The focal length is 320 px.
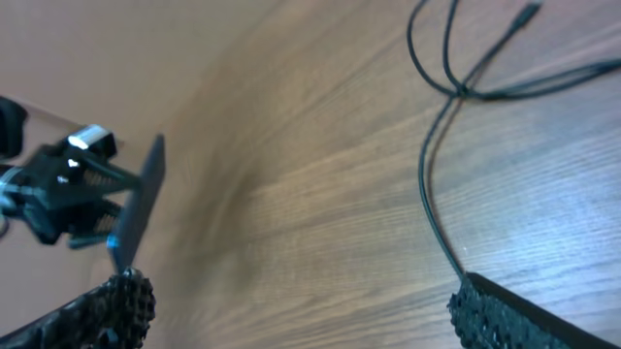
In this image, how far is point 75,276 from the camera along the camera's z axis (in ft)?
2.937

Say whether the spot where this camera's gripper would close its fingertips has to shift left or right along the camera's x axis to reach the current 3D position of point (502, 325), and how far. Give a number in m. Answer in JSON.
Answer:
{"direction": "right", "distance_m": 0.046}

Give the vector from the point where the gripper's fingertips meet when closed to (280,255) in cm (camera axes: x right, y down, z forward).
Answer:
(-3.4, 7.0, 30.7)

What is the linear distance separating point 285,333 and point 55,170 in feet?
0.968

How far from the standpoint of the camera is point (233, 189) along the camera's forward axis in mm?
522

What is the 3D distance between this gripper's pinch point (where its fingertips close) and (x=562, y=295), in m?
0.215

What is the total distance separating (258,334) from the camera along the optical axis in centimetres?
38.9

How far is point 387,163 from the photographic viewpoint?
0.336 m

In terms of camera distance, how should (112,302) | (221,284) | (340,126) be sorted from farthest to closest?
(221,284) > (340,126) > (112,302)

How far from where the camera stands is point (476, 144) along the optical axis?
28.0 centimetres

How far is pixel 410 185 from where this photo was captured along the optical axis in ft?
1.020

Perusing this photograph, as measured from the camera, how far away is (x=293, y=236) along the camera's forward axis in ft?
1.305

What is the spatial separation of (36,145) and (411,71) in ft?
3.490

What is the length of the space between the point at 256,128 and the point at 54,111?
734 mm

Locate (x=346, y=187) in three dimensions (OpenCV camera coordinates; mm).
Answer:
(45, 17, 364)

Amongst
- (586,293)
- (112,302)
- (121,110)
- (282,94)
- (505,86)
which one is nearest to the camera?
(112,302)

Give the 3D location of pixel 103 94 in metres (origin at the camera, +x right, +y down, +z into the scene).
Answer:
(-0.540, -0.208, 0.825)

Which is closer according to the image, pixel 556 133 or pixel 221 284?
pixel 556 133

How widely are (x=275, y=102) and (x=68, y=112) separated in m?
0.732

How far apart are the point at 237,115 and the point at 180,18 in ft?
0.812

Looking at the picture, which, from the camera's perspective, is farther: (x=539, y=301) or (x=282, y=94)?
(x=282, y=94)

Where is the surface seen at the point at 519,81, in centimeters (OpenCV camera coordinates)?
(18.3, -7.9, 27.0)

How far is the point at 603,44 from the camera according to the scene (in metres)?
0.238

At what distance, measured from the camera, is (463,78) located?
30.6cm

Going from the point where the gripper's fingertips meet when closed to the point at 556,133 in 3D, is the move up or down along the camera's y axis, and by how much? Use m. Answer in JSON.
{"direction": "up", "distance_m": 0.066}

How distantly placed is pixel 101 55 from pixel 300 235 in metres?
0.658

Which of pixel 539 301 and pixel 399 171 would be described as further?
pixel 399 171
